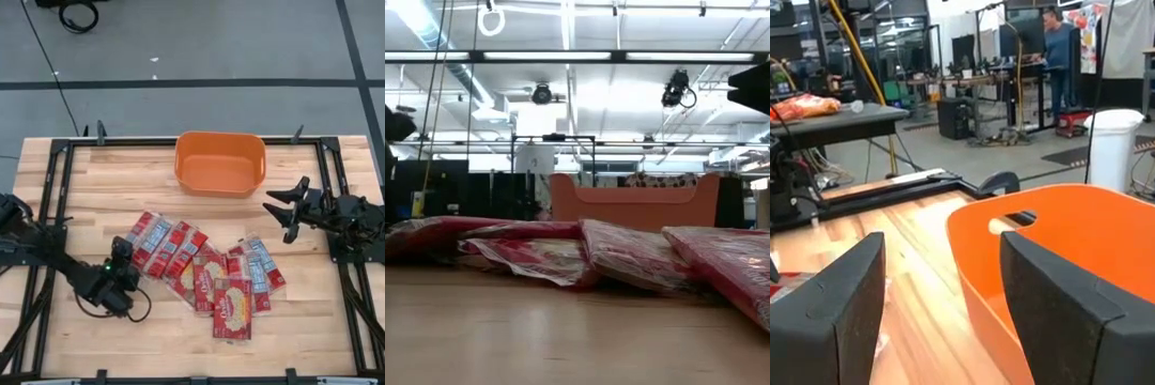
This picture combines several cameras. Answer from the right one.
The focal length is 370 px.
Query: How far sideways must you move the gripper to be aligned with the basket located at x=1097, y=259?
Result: Right 19.5 centimetres.
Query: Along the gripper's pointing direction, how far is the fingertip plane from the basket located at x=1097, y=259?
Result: Roughly 25.5 centimetres.
